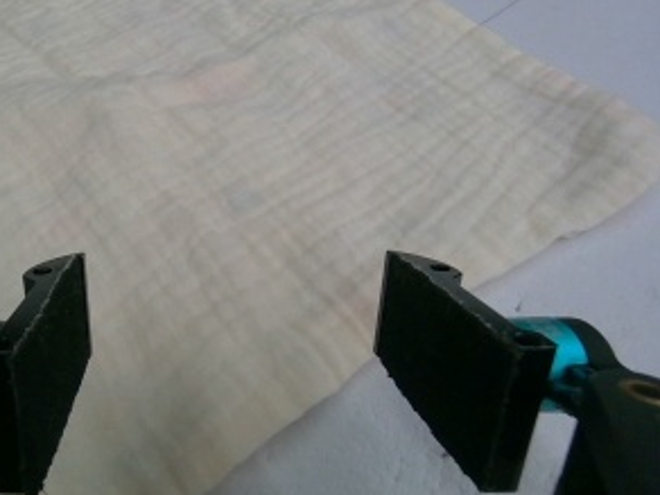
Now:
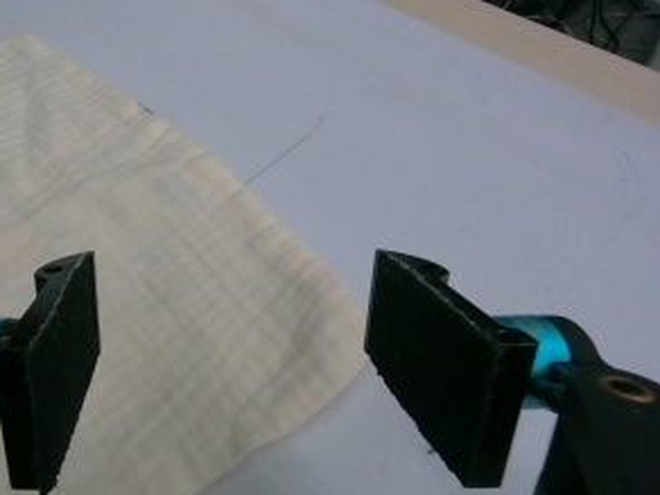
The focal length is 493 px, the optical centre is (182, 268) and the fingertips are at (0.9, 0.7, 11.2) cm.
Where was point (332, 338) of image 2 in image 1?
[635, 138]
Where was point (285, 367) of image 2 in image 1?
[576, 168]
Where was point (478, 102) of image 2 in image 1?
out of view
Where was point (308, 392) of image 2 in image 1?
[609, 189]
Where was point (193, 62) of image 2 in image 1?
out of view
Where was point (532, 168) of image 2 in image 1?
out of view
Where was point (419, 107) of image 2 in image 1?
out of view
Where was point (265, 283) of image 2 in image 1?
[525, 104]
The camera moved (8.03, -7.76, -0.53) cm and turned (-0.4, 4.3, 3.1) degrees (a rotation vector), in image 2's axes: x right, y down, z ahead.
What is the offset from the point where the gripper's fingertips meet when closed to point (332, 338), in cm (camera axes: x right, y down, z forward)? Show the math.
Match in image 1: (635, 138)
Lens distortion: small
Without the rotation = (635, 138) rotated by (0.4, -4.3, -3.1) degrees = (565, 121)
Shift in x = 565 − 332 = 233 px
Pixels from centre = 565 − 182 = 383 px
Depth = (focal length × move right − pixels from centre × move ahead) / shift = (493 × 8.03 − 383 × (-0.53)) / 233 = (3958.79 − (-202.99)) / 233 = 4161.78 / 233 = 17.9 cm
Right of the camera = (x − centre x) × depth / focal length = (332 − 182) × 17.9 / 493 = 5.4 cm
Down from the camera = (y − centre y) × depth / focal length = (338 − 268) × 17.9 / 493 = 2.5 cm
From the fingertips = (right, down, depth) − fingertips = (5.4, 2.5, 17.9) − (0.9, 0.7, 11.2) = (4.5, 1.8, 6.7) cm
Would closing now pinch that exact spot? no
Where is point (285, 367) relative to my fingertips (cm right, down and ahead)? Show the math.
Match in image 1: (576, 168)
Lens distortion: small
Without the rotation = (576, 168) rotated by (0.4, -4.3, -3.1) degrees = (514, 151)
Shift in x = 514 − 285 = 229 px
Pixels from centre = 514 − 182 = 332 px
Depth = (focal length × move right − pixels from centre × move ahead) / shift = (493 × 8.03 − 332 × (-0.53)) / 229 = (3958.79 − (-175.96)) / 229 = 4134.75 / 229 = 18.1 cm
Right of the camera = (x − centre x) × depth / focal length = (285 − 182) × 18.1 / 493 = 3.8 cm
Down from the camera = (y − centre y) × depth / focal length = (367 − 268) × 18.1 / 493 = 3.6 cm
From the fingertips = (right, down, depth) − fingertips = (3.8, 3.6, 18.1) − (0.9, 0.7, 11.2) = (2.9, 2.9, 6.9) cm
Would closing now pinch that exact spot? no
